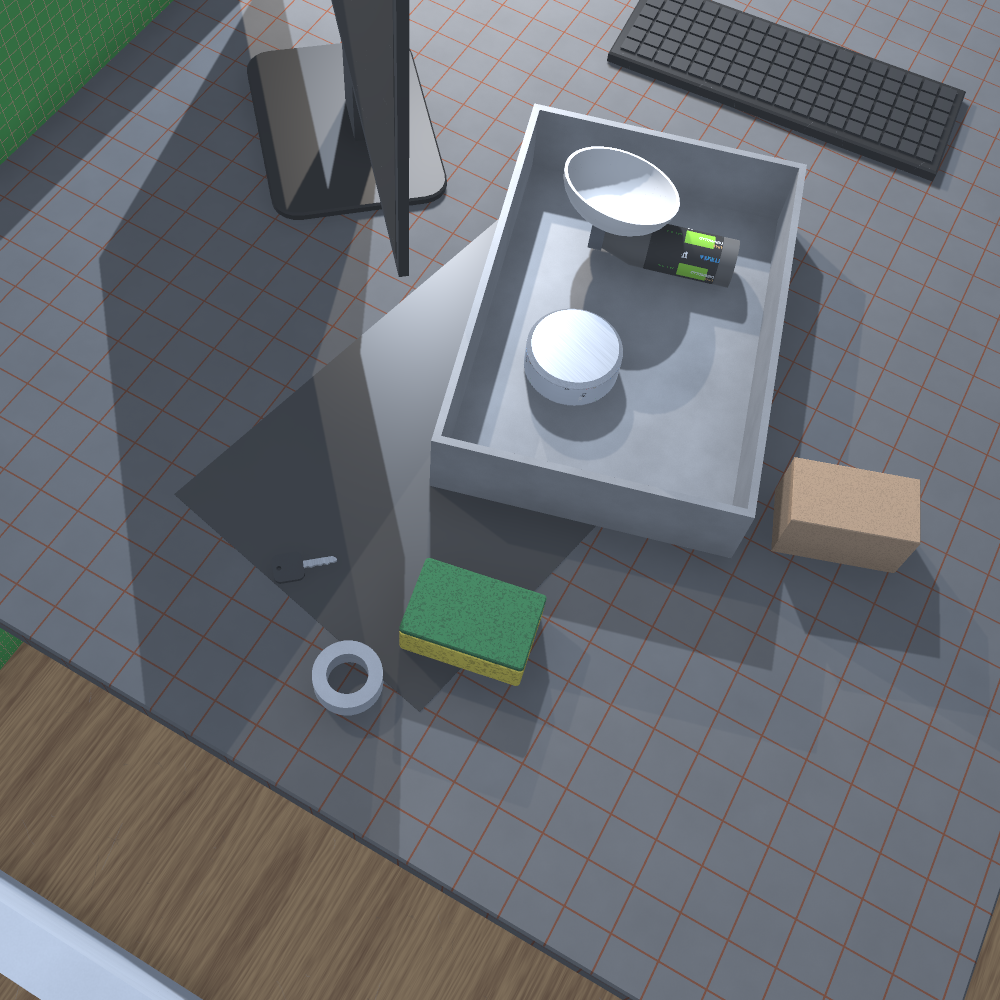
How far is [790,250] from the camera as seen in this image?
41.15 inches

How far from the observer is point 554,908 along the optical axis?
0.846 meters

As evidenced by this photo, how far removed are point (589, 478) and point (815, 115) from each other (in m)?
0.535

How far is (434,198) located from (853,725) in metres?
0.615

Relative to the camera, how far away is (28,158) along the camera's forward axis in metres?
1.130

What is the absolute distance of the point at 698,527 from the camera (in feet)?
3.122

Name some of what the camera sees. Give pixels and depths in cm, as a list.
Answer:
- box (846, 515): 94.4 cm
- keyboard (792, 80): 122.8 cm

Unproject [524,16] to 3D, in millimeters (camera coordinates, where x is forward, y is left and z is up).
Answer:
(1269, -26, 520)

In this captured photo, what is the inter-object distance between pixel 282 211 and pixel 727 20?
53.3 centimetres

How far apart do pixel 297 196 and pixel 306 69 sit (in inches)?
6.60

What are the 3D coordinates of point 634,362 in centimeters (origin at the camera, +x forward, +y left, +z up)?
(106.5, -12.1, 12.4)

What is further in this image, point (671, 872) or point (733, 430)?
point (733, 430)

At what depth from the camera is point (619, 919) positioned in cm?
84.5

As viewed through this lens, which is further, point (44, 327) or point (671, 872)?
point (44, 327)

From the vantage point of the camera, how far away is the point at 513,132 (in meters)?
1.190

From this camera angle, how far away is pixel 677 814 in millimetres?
883

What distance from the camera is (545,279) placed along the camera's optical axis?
1.102 m
